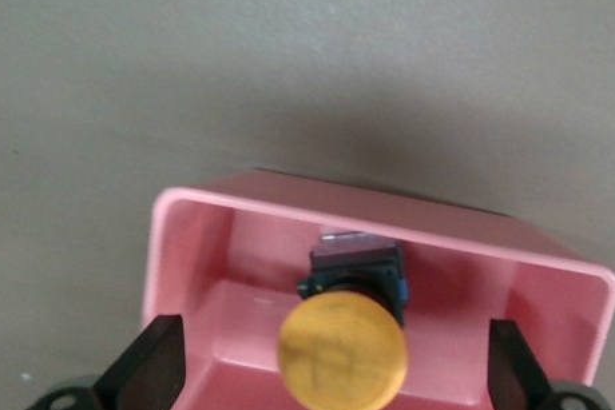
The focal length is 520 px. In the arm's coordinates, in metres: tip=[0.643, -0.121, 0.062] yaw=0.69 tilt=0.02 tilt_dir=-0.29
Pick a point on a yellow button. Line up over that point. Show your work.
Yellow button: at (341, 355)
Spot straight below the gripper: (340, 331)
Gap right in the picture ≈ 0.001 m
Gap up in the picture ≈ 0.001 m
Picture right, in the arm's axes = (cos(yaw), sin(yaw)) = (cos(0.69), sin(0.69)) = (0.771, 0.637)
Picture up, in the arm's axes = (-sin(yaw), cos(yaw)) = (-0.637, 0.771)
Move = gap right * picture right + gap up * picture up = 0.001 * (0.771, 0.637) + 0.001 * (-0.637, 0.771) = (0.000, 0.001) m
New position = tip + move = (0.643, -0.121) + (0.000, 0.001) = (0.643, -0.120) m
Length of the move = sqrt(0.000^2 + 0.001^2) = 0.001 m
Lined up already (within 0.02 m)? 0.001 < 0.02, so yes
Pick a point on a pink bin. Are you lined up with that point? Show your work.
Pink bin: at (185, 261)
Spot straight below the gripper: (340, 331)
Gap right in the picture ≈ -0.054 m
Gap up in the picture ≈ 0.018 m
Picture right, in the arm's axes = (cos(yaw), sin(yaw)) = (cos(0.69), sin(0.69)) = (0.771, 0.637)
Picture up, in the arm's axes = (-sin(yaw), cos(yaw)) = (-0.637, 0.771)
Move = gap right * picture right + gap up * picture up = -0.054 * (0.771, 0.637) + 0.018 * (-0.637, 0.771) = (-0.053, -0.021) m
New position = tip + move = (0.643, -0.121) + (-0.053, -0.021) = (0.590, -0.142) m
Length of the move = sqrt((-0.053)^2 + (-0.021)^2) = 0.057 m
Lined up (within 0.02 m)? 0.057 >= 0.02, so no
